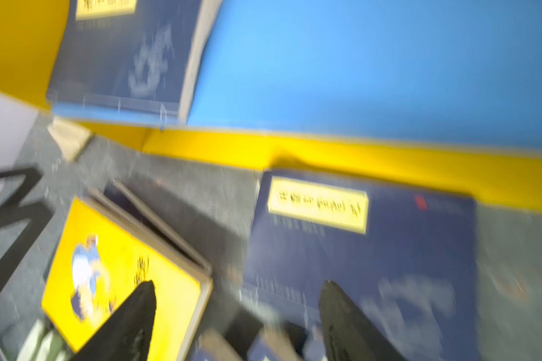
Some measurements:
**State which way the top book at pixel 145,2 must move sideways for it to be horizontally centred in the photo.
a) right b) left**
a

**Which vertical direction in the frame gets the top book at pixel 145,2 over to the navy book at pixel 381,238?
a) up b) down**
b

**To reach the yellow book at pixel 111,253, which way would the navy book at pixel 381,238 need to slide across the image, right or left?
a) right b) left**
b

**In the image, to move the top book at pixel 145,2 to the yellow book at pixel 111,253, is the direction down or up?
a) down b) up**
a

